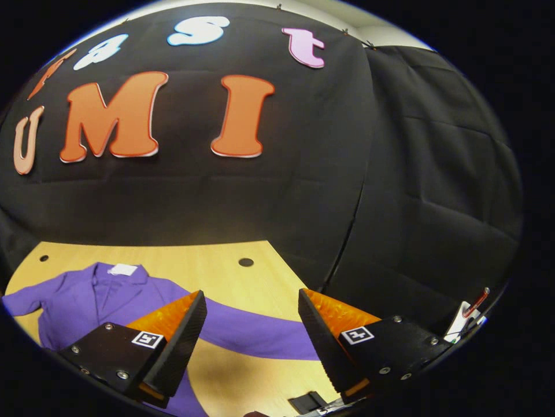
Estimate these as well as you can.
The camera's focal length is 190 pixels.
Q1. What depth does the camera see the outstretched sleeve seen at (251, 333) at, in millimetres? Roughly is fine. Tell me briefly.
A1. The distance between the lens and the outstretched sleeve seen at (251, 333) is 316 mm.

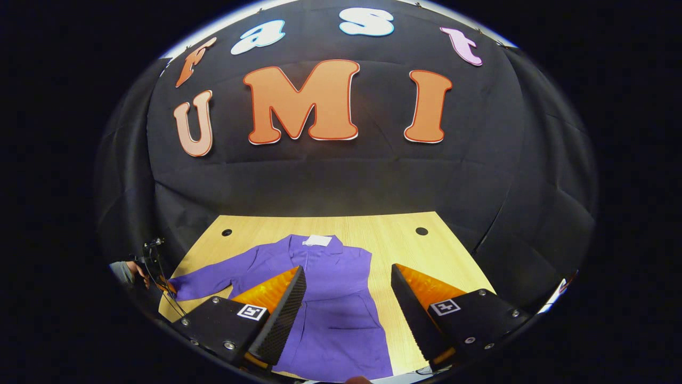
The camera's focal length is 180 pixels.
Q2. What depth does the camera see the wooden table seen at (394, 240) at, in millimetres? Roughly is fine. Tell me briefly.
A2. The distance between the lens and the wooden table seen at (394, 240) is 598 mm.

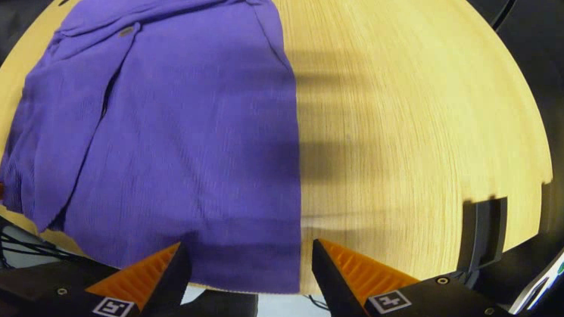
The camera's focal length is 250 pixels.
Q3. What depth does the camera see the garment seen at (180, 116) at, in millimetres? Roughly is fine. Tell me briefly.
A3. The distance between the lens and the garment seen at (180, 116) is 181 mm.

